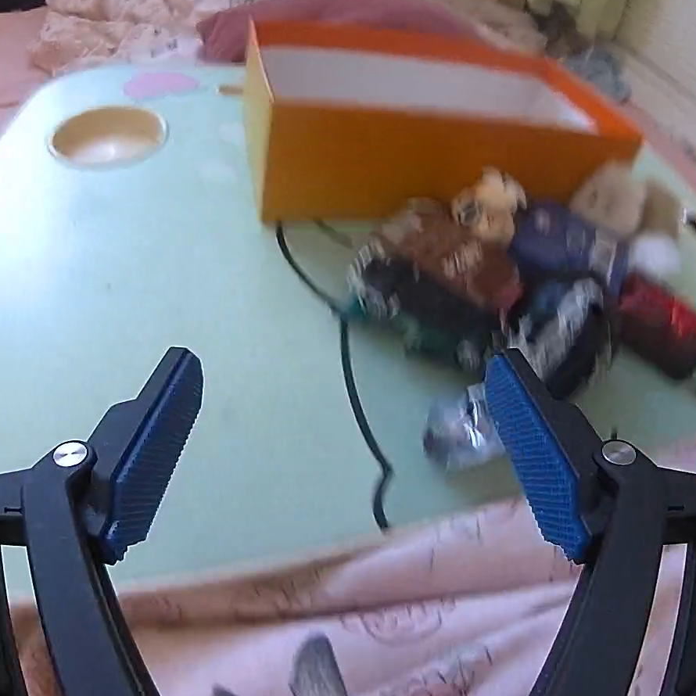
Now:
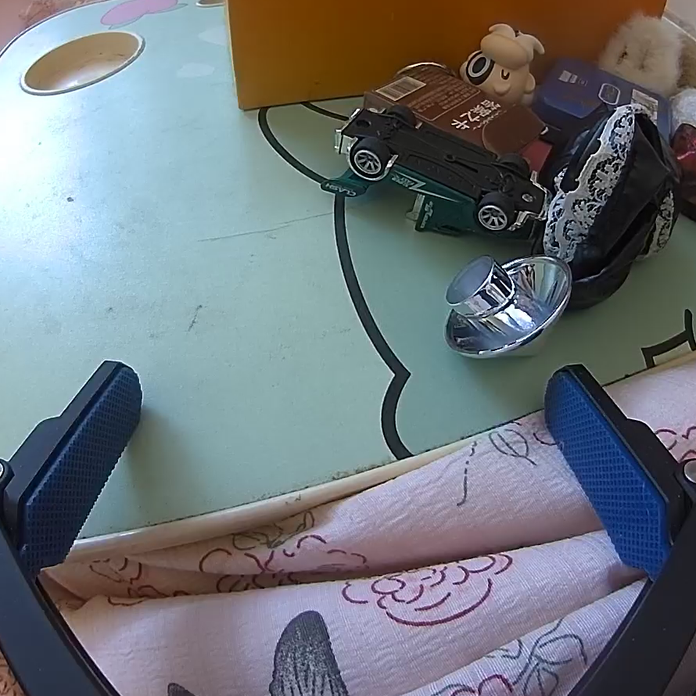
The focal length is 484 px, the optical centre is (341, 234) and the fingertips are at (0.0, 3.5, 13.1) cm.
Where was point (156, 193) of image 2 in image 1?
[187, 295]
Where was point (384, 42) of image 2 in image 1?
[390, 178]
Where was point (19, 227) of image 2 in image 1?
[57, 305]
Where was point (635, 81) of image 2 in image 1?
[599, 223]
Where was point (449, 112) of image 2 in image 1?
[441, 257]
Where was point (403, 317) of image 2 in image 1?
[391, 426]
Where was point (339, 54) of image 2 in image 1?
[352, 187]
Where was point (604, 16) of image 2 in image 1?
[581, 162]
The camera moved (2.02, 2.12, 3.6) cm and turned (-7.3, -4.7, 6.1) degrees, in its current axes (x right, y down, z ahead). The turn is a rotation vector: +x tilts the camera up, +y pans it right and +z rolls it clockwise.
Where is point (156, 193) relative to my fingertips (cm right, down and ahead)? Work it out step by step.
In image 1: (187, 295)
Lens distortion: small
With the camera's turn undone = (187, 295) rotated by (7.3, 4.7, -6.1) degrees = (235, 246)
Parallax in x = 235 - 156 = 79 px
Pixels from centre = 235 - 341 = -106 px
Depth = (focal length × move right - pixels from centre × move ahead) / parallax = (484 × 2.02 - (-106) × 3.6) / 79 = (977.68 - (-381.6)) / 79 = 1359.28 / 79 = 17.2 cm
Right of the camera ≈ -6.9 cm
Down from the camera ≈ -1.5 cm
From the fingertips = (right, down, depth) - fingertips = (-6.9, -1.5, 17.2) - (0.0, 3.5, 13.1) = (-6.9, -5.0, 4.1) cm
Between the fingers? no
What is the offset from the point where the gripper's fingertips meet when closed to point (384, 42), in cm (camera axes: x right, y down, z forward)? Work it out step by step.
In image 1: (390, 178)
Lens distortion: too large to triangulate
Depth ≈ 19.4 cm
Right of the camera ≈ 1.8 cm
Down from the camera ≈ -8.2 cm
From the fingertips = (right, down, depth) - fingertips = (1.8, -8.2, 19.4) - (0.0, 3.5, 13.1) = (1.8, -11.7, 6.3) cm
Between the fingers? no
